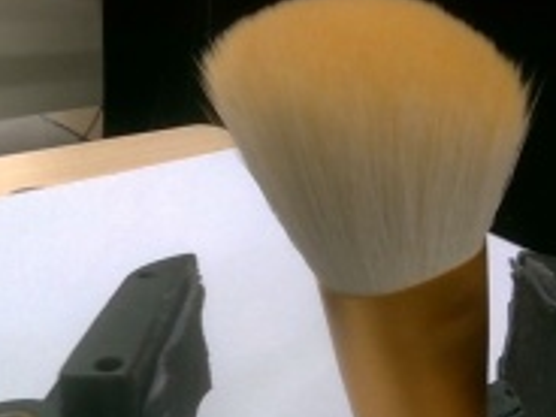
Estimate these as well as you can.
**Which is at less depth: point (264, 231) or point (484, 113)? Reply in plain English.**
In the depth comparison of point (264, 231) and point (484, 113), the closer one is point (484, 113).

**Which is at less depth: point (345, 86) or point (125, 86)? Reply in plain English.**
In the depth comparison of point (345, 86) and point (125, 86), the closer one is point (345, 86).

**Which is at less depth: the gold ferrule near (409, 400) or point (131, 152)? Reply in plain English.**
In the depth comparison of the gold ferrule near (409, 400) and point (131, 152), the closer one is the gold ferrule near (409, 400).

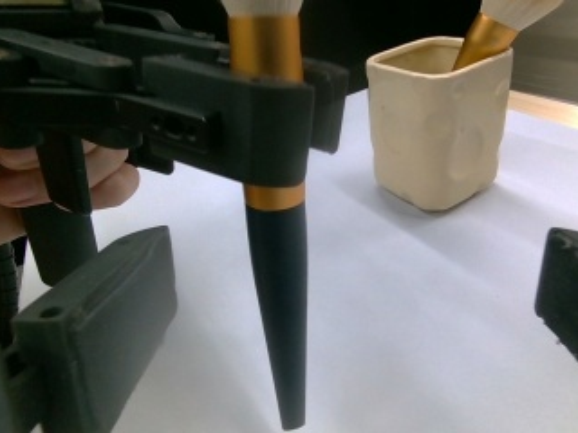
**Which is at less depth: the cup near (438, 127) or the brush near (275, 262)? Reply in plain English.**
In the depth comparison of the cup near (438, 127) and the brush near (275, 262), the closer one is the brush.

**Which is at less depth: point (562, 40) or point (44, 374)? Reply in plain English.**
In the depth comparison of point (562, 40) and point (44, 374), the closer one is point (44, 374).

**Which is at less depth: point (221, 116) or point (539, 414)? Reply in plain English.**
In the depth comparison of point (221, 116) and point (539, 414), the closer one is point (221, 116).

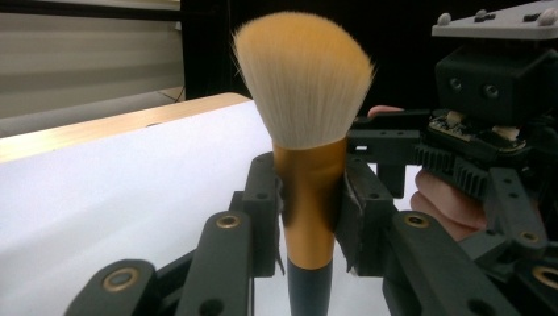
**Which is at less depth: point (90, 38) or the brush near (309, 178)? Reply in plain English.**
In the depth comparison of point (90, 38) and the brush near (309, 178), the closer one is the brush near (309, 178).

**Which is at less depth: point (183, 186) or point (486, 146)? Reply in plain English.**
In the depth comparison of point (183, 186) and point (486, 146), the closer one is point (486, 146).

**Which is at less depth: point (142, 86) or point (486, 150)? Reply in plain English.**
In the depth comparison of point (142, 86) and point (486, 150), the closer one is point (486, 150).

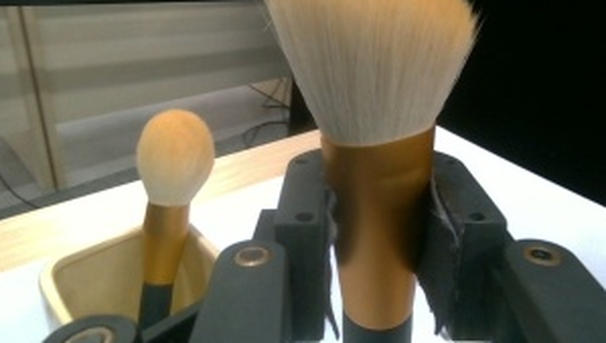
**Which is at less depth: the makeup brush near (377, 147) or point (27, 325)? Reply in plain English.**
In the depth comparison of the makeup brush near (377, 147) and point (27, 325), the closer one is the makeup brush near (377, 147).

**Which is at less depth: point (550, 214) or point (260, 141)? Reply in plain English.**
In the depth comparison of point (550, 214) and point (260, 141), the closer one is point (550, 214).

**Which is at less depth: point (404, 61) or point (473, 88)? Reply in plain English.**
In the depth comparison of point (404, 61) and point (473, 88), the closer one is point (404, 61).

